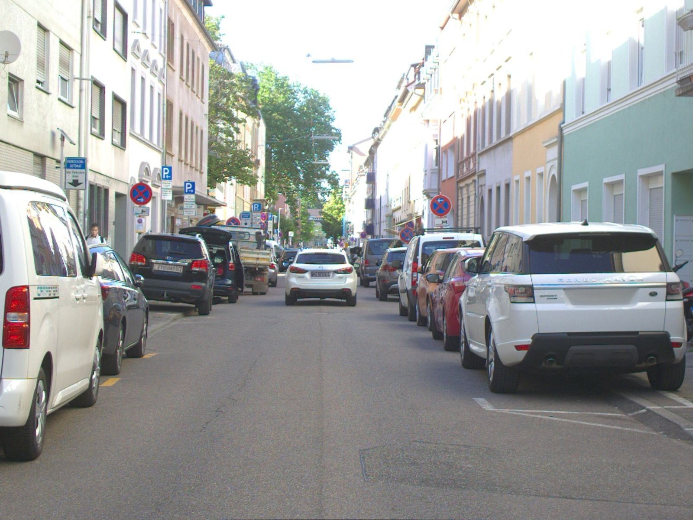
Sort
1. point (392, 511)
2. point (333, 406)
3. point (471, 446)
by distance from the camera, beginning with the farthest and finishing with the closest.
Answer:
point (333, 406) → point (471, 446) → point (392, 511)

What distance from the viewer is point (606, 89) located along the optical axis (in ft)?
105

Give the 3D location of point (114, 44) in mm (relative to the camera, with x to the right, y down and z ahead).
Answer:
(-6405, -5899, 40839)

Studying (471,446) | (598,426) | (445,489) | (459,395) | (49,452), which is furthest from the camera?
(459,395)

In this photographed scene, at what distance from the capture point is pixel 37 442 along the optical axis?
9962mm

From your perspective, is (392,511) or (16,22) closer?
(392,511)

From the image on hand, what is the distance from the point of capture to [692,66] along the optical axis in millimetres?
21275

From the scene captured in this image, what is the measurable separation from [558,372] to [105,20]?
83.9 feet

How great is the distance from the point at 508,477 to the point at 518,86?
38.5 meters

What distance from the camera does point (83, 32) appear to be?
3602cm

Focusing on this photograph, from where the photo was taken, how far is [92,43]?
37.5 m

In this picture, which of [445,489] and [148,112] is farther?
[148,112]

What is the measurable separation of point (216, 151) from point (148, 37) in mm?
26580

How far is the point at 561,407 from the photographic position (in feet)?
46.1

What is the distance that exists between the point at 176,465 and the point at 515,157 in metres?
38.7

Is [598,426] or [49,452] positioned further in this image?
[598,426]

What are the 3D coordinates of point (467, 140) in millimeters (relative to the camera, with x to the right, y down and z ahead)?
(5345, -5210, 65327)

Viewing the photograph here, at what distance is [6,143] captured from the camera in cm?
2814

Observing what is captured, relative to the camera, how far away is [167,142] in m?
53.6

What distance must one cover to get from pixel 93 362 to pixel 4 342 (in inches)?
95.0

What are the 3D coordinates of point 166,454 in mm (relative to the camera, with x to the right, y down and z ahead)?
(-1284, 1376, 10576)

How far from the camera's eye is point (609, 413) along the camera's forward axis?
44.7 ft

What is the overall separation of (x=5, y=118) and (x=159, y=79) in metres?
24.5
